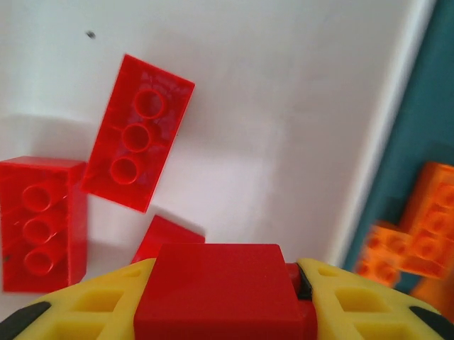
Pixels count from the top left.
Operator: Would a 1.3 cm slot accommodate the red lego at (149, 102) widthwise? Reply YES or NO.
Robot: NO
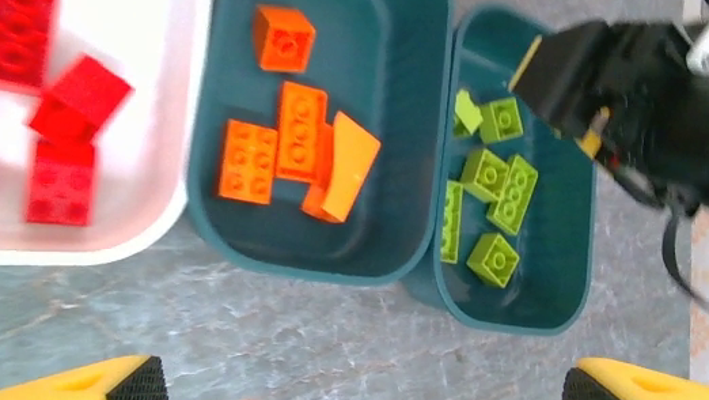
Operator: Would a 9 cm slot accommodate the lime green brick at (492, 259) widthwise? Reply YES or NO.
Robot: YES
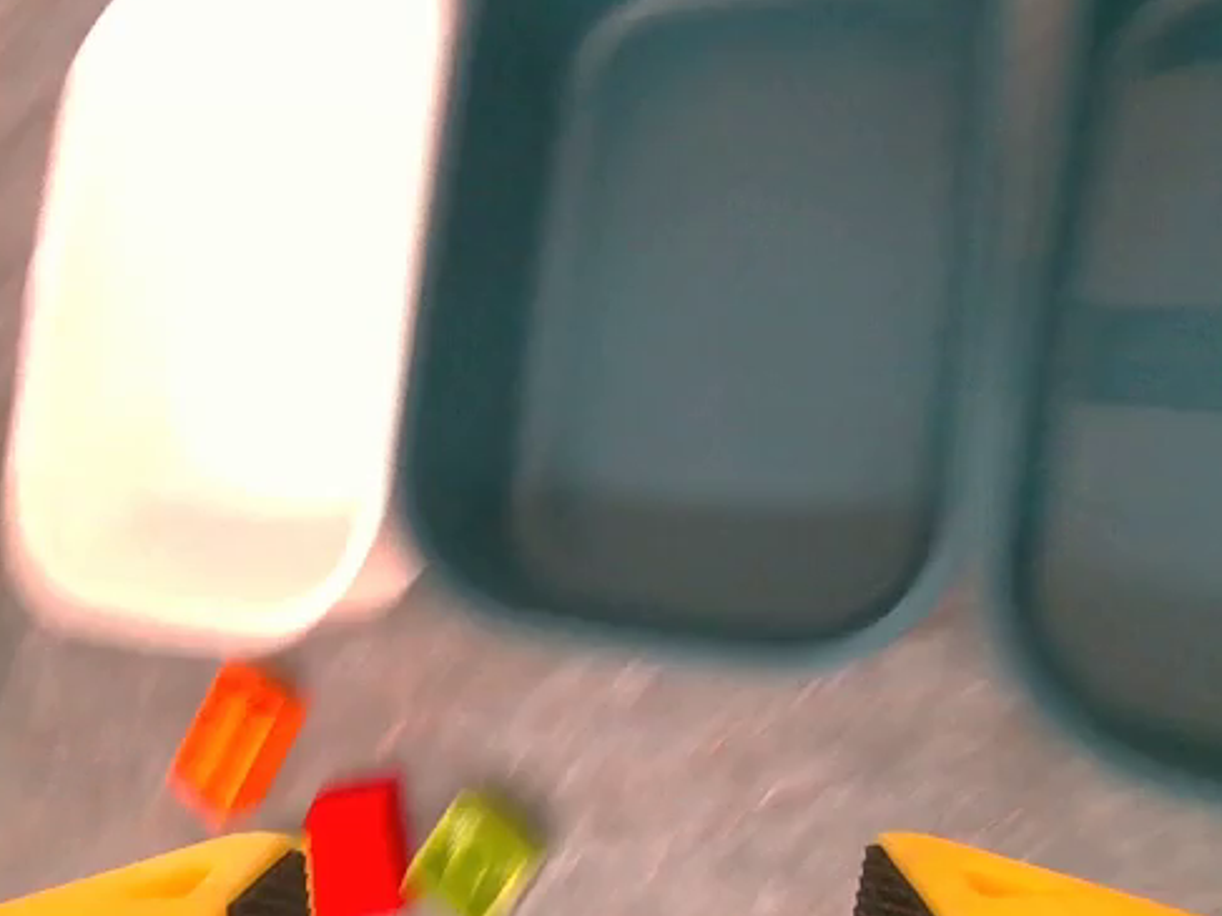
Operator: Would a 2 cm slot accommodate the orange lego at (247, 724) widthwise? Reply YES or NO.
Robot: NO
